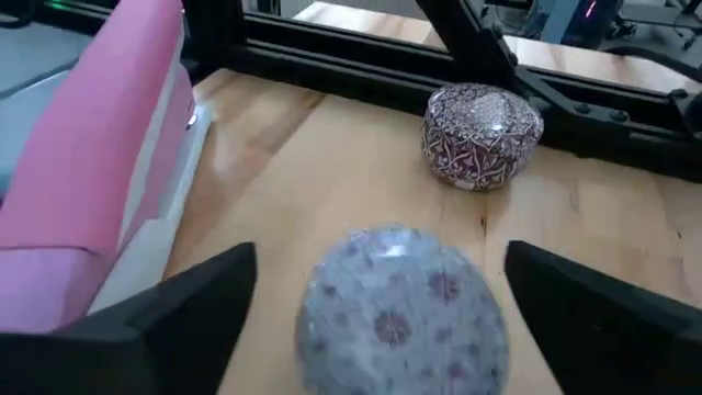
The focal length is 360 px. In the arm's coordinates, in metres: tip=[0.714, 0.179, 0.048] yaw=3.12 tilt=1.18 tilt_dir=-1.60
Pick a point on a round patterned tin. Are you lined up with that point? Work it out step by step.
Round patterned tin: at (400, 318)
Going straight down, the gripper lands at: (384, 257)
Error right in the picture ≈ 0.001 m
Error up in the picture ≈ -0.023 m
Picture right, in the arm's axes = (cos(yaw), sin(yaw)) = (cos(3.12), sin(3.12)) = (-1.000, 0.022)
Picture up, in the arm's axes = (-sin(yaw), cos(yaw)) = (-0.022, -1.000)
Move = error right × picture right + error up × picture up = 0.001 × (-1.000, 0.022) + (-0.023) × (-0.022, -1.000) = (0.000, 0.023) m
New position = tip + move = (0.714, 0.179) + (0.000, 0.023) = (0.714, 0.202) m
Distance to move = √(0.000² + 0.023²) = 0.023 m
Lined up (within 0.02 m)? 0.023 ≥ 0.02, so no
